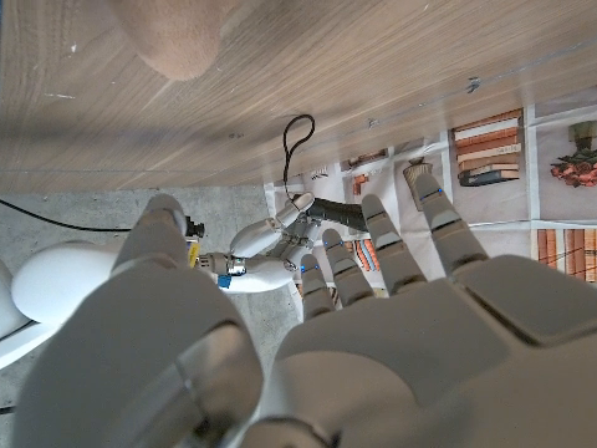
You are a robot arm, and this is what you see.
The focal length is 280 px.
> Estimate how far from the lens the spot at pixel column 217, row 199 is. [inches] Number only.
39.3
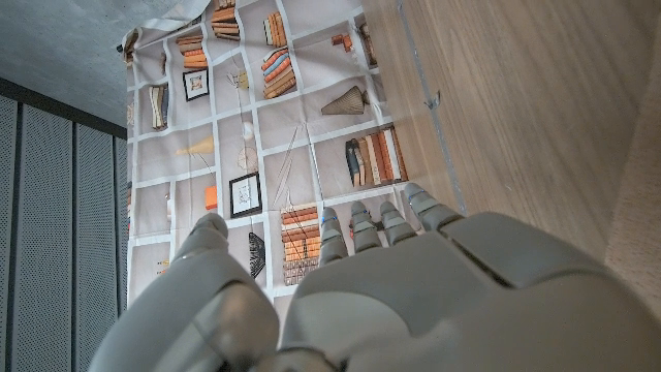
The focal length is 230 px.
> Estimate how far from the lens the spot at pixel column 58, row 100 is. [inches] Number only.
47.4
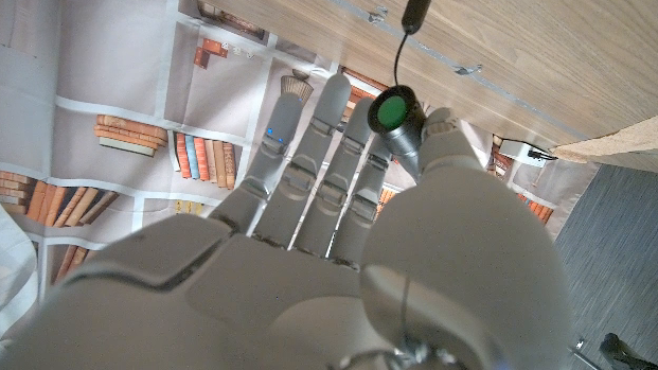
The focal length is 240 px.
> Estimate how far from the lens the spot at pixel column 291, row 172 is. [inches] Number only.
4.8
